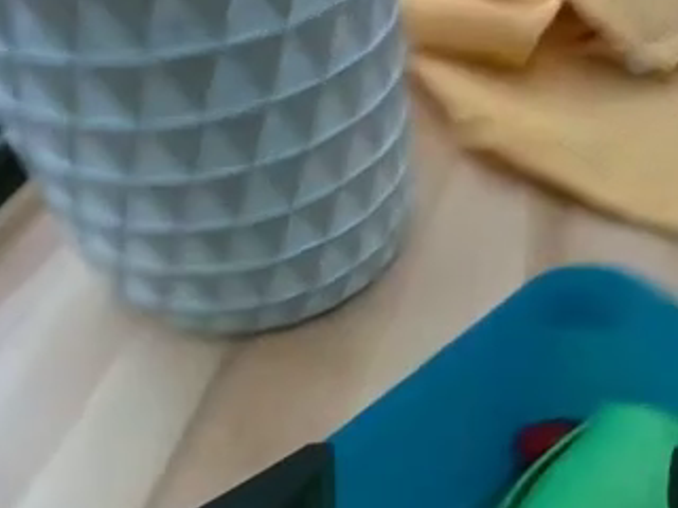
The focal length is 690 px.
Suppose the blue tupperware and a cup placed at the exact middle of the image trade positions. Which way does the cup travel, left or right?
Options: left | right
right
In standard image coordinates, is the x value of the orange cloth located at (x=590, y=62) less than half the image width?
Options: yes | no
no
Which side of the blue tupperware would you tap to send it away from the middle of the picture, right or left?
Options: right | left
left
